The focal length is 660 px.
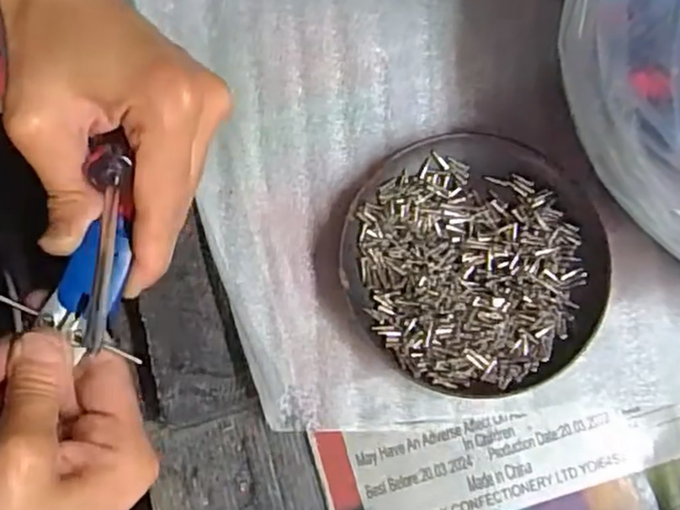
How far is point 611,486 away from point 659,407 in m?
0.04

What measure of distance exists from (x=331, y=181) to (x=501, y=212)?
3.22 inches

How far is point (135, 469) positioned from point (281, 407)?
7.4 centimetres

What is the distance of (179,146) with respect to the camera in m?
0.24

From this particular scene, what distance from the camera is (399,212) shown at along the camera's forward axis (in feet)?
1.00

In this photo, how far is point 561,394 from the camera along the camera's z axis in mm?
297

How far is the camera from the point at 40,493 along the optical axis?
21.9 cm

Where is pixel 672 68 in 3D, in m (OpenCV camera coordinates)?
(0.115, -0.064, 0.228)

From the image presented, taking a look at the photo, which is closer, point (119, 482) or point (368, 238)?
point (119, 482)

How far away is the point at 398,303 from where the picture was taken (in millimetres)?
295

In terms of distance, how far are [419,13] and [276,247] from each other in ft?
0.44

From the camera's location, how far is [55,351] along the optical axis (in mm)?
246

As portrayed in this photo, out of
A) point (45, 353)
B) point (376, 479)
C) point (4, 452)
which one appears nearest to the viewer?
point (4, 452)

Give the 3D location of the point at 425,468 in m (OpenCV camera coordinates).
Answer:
(0.038, 0.094, 0.291)

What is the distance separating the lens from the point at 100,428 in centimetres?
24.6

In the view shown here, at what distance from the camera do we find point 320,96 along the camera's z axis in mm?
316

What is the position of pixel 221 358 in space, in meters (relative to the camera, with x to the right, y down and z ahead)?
(-0.051, 0.045, 0.285)

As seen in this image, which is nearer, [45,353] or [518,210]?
[45,353]

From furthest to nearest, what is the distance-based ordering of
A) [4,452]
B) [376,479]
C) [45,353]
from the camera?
[376,479] > [45,353] > [4,452]

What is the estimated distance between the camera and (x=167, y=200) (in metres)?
0.24

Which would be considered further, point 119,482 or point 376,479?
point 376,479

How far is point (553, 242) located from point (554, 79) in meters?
0.08
